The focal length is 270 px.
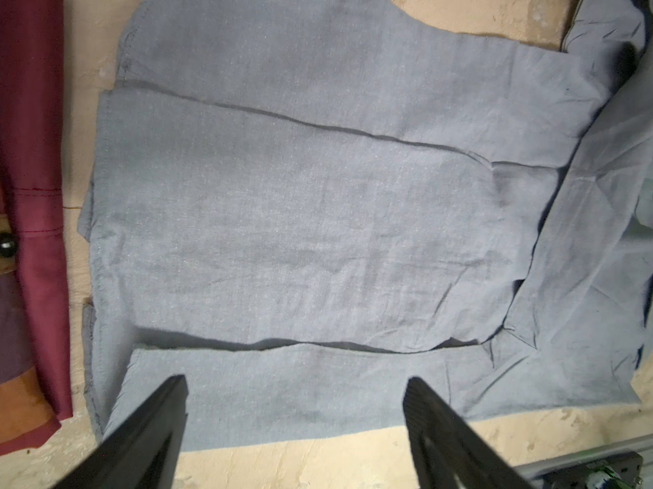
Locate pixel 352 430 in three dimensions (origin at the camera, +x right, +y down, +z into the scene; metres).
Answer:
(0.021, 0.156, 0.255)

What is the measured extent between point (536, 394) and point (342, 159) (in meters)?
0.368

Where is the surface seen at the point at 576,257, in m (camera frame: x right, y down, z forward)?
(0.254, 0.012, 0.316)

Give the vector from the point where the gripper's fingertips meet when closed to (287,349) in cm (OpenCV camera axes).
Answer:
(-1.9, 2.7, 11.5)

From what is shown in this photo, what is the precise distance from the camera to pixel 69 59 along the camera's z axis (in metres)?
0.143

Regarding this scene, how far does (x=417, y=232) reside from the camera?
24.2 centimetres

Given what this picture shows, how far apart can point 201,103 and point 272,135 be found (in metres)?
0.050

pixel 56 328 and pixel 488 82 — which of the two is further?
pixel 488 82

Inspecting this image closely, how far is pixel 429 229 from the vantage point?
24.5 centimetres

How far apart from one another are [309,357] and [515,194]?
0.232m

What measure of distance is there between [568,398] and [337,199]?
0.409m

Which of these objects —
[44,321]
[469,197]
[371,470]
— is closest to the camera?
[44,321]

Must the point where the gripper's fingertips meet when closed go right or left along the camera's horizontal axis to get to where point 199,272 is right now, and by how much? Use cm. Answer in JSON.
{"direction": "left", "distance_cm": 7.5}

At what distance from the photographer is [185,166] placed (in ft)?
0.550

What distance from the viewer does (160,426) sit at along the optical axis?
7.3 centimetres

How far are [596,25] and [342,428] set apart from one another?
423mm

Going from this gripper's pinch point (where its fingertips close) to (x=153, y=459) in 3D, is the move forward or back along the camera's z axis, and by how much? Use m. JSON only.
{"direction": "back", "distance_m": 0.022}

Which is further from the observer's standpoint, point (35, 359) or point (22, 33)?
point (35, 359)

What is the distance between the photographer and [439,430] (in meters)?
0.078

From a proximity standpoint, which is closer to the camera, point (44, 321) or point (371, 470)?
point (44, 321)

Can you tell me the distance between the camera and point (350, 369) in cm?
24.2

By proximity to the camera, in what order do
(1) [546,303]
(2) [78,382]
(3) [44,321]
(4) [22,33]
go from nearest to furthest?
(4) [22,33] < (3) [44,321] < (2) [78,382] < (1) [546,303]

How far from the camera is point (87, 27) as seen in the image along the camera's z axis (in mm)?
144

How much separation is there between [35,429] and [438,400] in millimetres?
223

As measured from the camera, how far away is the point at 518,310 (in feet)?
1.057

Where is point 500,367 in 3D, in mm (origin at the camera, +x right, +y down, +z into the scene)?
(188, 125, 329)

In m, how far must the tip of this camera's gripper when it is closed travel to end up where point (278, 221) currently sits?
0.127
